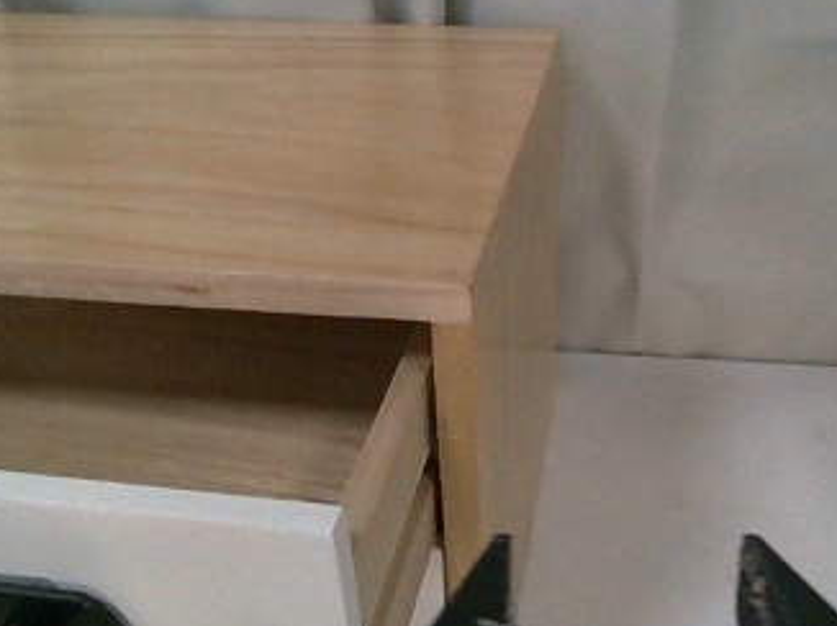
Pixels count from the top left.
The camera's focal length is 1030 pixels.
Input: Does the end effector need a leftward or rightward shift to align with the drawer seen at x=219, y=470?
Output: Relative to my fingers, the drawer is on my left.
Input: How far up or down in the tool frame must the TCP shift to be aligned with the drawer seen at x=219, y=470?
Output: In the gripper's frame, the vertical correction needed to align with the drawer seen at x=219, y=470 is 13.5 cm down.
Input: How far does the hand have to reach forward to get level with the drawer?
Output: Measured along the approach axis, the fingertips are short of the drawer by 18.6 cm.
